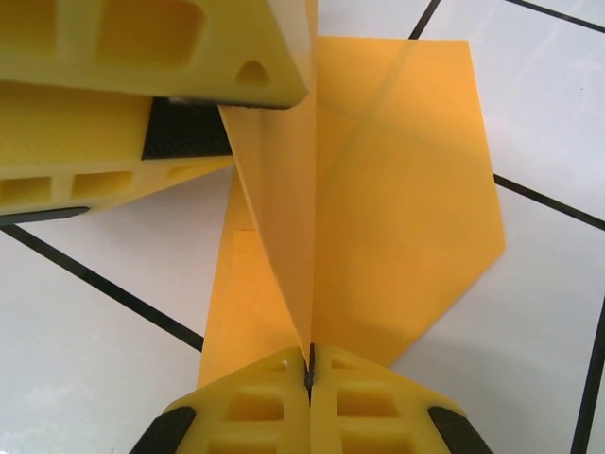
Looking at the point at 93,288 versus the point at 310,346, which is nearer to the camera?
the point at 310,346

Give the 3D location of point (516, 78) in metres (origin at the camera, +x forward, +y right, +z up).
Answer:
(0.156, 0.091, 0.064)

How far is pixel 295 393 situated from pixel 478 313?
76mm

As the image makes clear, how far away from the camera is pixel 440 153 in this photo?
0.14 metres

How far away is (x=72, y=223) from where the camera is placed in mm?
129

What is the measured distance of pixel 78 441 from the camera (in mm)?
103

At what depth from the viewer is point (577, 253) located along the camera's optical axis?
126 millimetres

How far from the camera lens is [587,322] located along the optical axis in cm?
11.7

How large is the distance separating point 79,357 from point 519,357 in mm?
133

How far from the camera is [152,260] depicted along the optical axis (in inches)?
4.87

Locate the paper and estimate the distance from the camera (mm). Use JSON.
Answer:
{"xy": [406, 218], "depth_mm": 130}

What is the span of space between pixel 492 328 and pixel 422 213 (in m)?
0.04

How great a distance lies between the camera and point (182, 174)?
77 mm

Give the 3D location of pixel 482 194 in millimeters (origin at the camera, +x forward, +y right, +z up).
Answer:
(134, 65, 13)

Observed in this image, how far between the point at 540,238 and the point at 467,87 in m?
0.07

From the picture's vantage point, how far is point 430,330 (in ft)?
0.38

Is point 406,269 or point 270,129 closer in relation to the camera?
point 270,129
